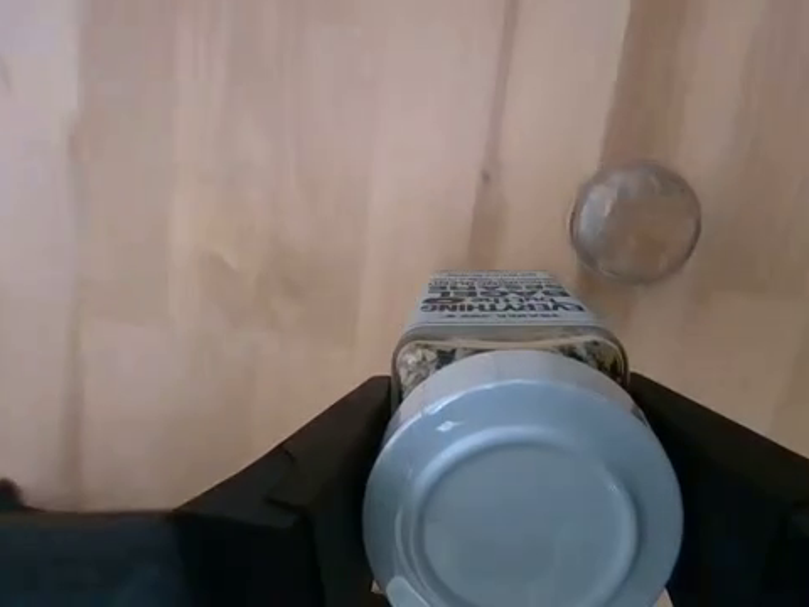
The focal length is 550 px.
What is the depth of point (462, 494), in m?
0.073
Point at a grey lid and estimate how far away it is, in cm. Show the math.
Pixel: (521, 504)
Opposite edges: (369, 478), (675, 478)
Apparent span = 675 - 369 = 306 px
Actual span ~ 4.1 cm
Depth = focal length * actual span / apparent span = 550 * 4.1 / 306 = 7.4 cm
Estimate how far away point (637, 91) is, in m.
0.211
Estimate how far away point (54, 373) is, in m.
0.278
